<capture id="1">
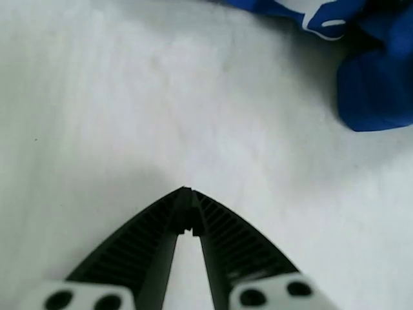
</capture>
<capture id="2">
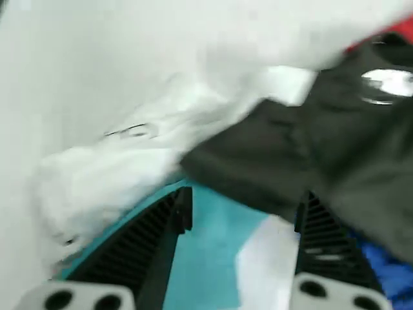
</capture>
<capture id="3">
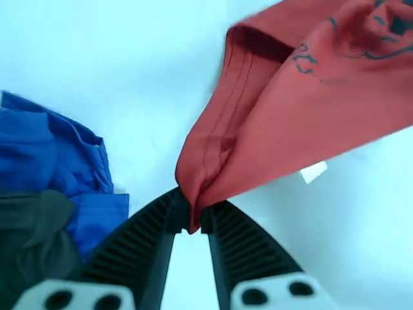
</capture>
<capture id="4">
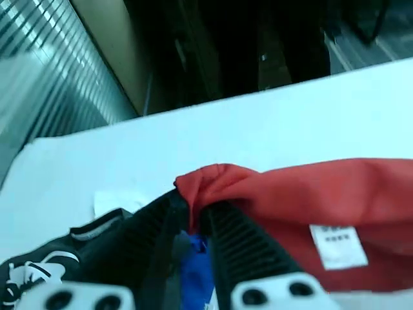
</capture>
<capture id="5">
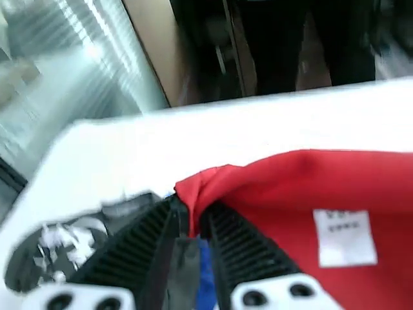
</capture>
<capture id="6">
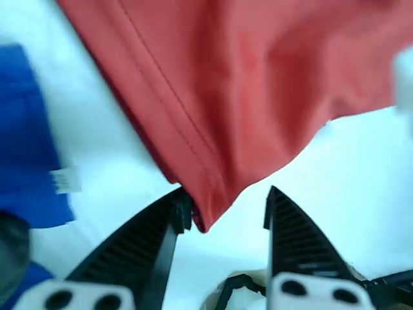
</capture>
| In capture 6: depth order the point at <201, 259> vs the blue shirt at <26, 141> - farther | the point at <201, 259> |
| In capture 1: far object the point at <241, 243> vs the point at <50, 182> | the point at <50, 182> |
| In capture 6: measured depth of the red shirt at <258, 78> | 12.8 centimetres |
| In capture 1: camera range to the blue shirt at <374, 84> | 13.2 centimetres |
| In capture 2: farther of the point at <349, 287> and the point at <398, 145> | the point at <398, 145> |
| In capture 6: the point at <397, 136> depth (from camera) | 15.2 centimetres |
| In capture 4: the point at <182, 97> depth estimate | 181.5 centimetres |
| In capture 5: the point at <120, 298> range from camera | 7.0 centimetres |
